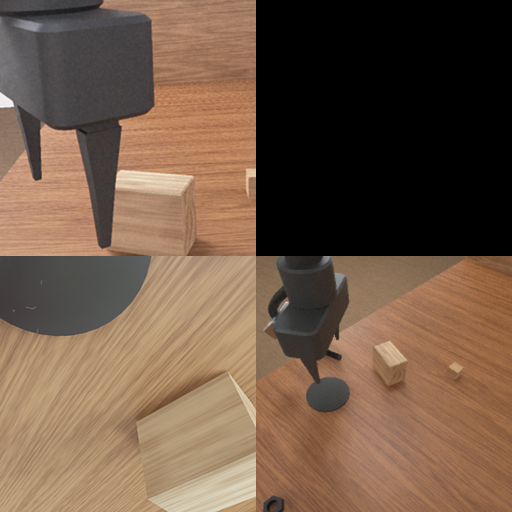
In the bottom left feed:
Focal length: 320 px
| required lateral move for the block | right |
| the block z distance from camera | 18 centimeters |
